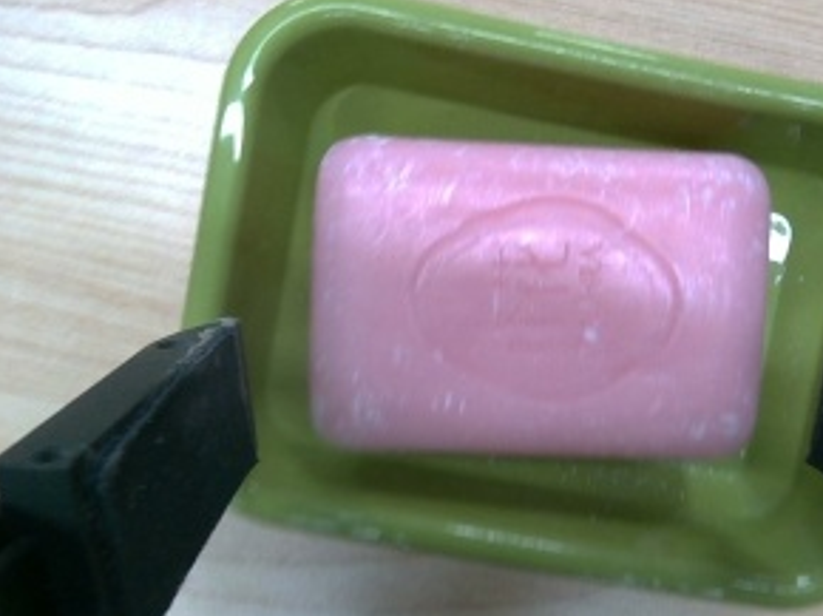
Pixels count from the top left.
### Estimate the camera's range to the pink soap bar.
3.7 inches

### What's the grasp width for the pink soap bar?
1.9 inches

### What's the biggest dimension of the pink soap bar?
2.8 inches

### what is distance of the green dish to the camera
4.9 inches

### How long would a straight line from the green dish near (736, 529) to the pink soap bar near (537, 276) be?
2.8 inches

